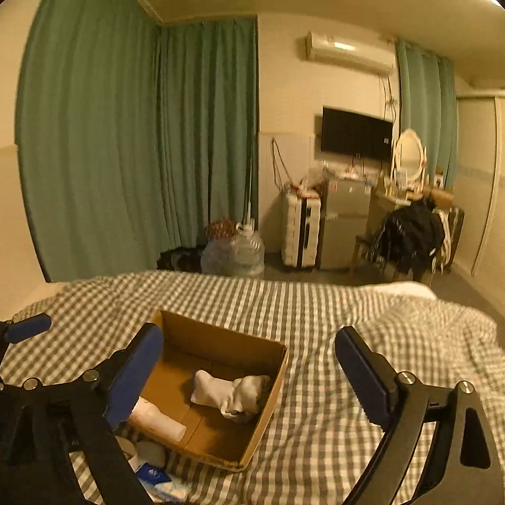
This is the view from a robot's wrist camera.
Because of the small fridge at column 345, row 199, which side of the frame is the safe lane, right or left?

left

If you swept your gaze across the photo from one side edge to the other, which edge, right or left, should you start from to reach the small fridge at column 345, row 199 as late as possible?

left

